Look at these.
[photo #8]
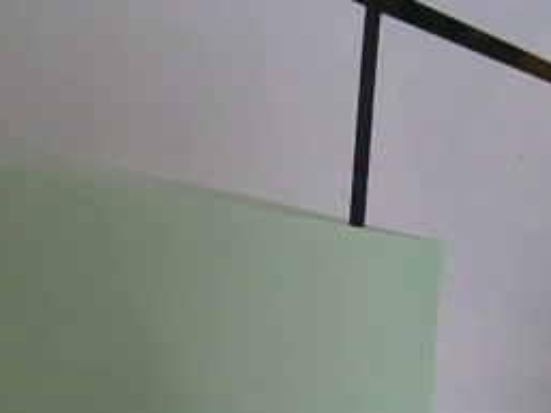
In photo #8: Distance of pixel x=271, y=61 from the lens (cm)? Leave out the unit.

11.8

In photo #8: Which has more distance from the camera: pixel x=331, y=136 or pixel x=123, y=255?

pixel x=331, y=136

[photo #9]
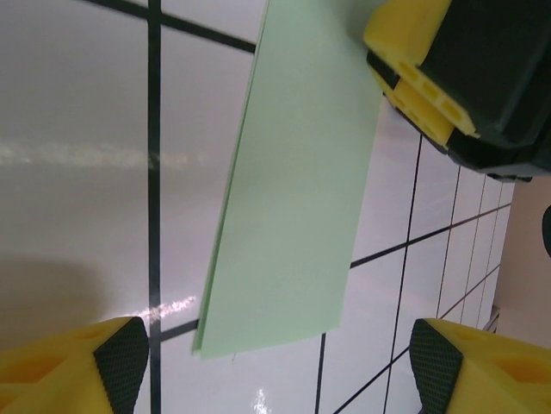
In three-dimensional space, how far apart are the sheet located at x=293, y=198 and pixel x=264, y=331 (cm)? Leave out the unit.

6.1

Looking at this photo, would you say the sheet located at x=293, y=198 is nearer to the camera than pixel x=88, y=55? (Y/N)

N

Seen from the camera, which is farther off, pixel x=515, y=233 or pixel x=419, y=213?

pixel x=515, y=233

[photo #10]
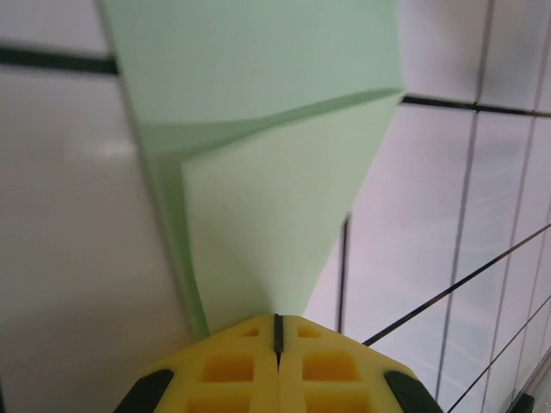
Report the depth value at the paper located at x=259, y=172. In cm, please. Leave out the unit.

9.1

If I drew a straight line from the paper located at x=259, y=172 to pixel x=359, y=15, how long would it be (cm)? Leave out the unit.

6.0

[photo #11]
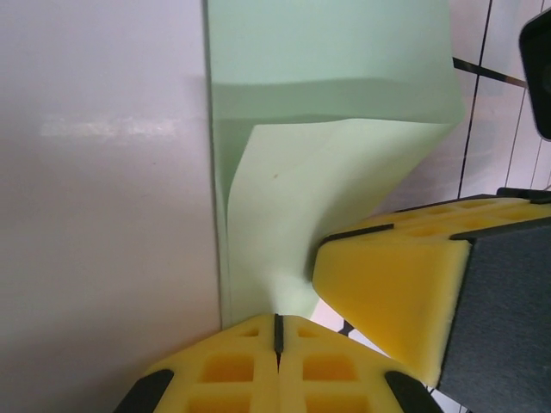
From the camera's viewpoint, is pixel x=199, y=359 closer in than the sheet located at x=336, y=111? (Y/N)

Y

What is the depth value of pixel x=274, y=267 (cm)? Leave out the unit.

9.2

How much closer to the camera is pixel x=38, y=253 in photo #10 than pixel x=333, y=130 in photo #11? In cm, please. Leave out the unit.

3.4

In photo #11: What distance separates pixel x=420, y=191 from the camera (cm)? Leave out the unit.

14.8

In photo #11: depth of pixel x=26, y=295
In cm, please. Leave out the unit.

5.3

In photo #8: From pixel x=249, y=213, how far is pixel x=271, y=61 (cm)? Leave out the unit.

2.1

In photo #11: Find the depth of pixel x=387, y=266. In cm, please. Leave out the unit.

8.4

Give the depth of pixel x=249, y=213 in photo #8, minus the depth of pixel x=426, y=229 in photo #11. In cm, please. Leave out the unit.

2.3

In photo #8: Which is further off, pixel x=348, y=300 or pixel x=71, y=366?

pixel x=348, y=300

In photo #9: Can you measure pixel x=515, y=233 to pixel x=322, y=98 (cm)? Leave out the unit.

59.7

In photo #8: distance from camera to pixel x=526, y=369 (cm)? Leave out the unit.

17.9

